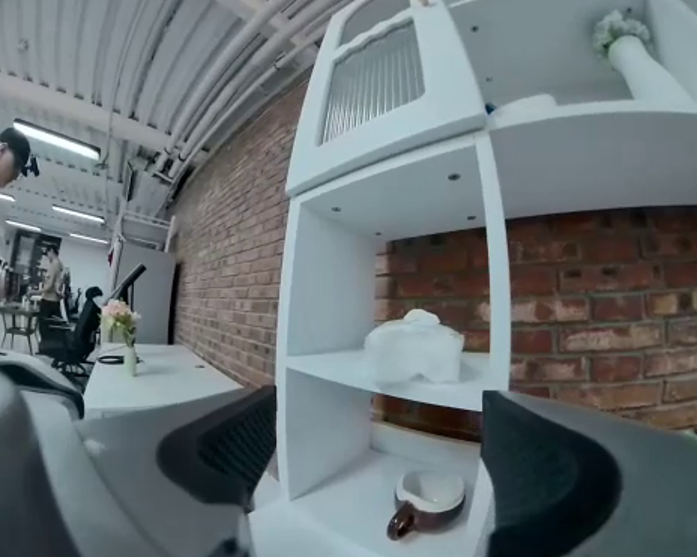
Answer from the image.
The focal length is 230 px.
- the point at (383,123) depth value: 24.2 centimeters
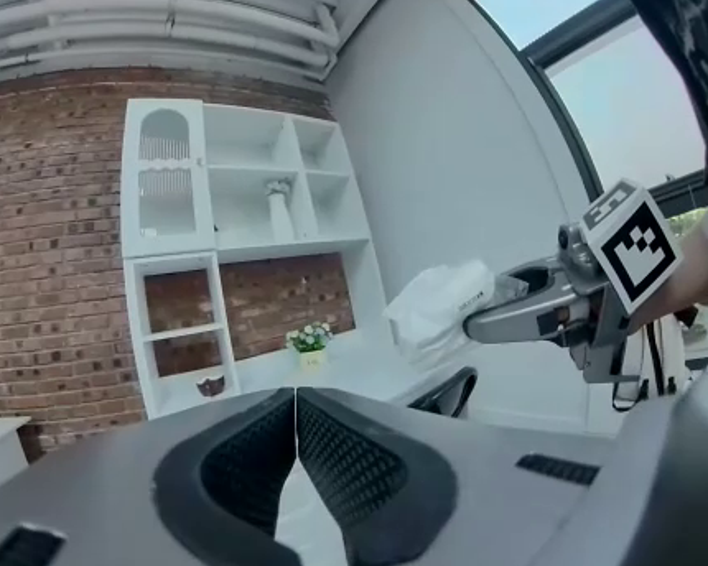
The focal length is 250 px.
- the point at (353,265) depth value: 127.2 centimeters
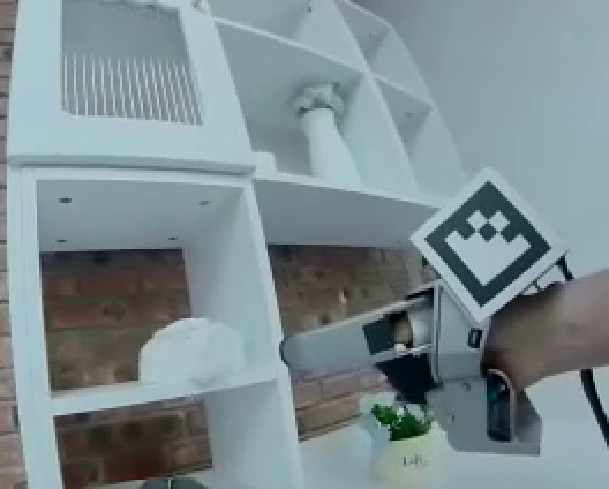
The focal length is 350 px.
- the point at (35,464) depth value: 19.7 centimeters
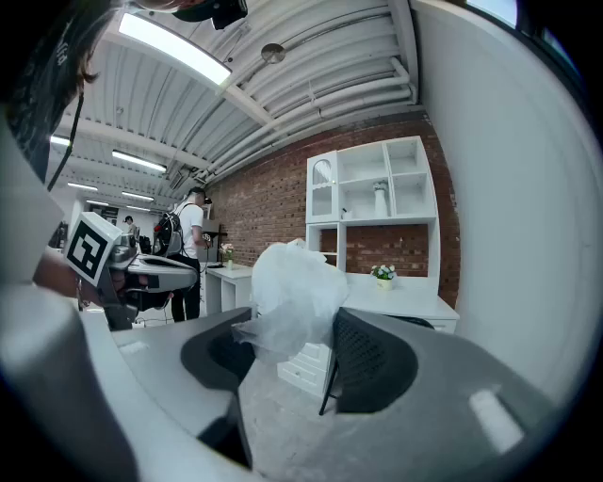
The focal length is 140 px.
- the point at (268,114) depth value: 157.2 centimeters
